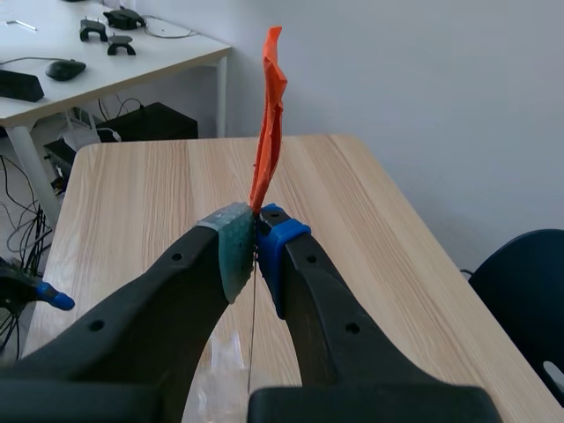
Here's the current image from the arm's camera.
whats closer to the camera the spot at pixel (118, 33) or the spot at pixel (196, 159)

the spot at pixel (196, 159)

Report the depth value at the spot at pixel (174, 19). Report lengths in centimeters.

about 122.4 centimetres

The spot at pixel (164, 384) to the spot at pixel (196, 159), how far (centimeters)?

about 63.0 centimetres

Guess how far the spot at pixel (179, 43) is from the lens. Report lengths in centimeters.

about 109.9 centimetres

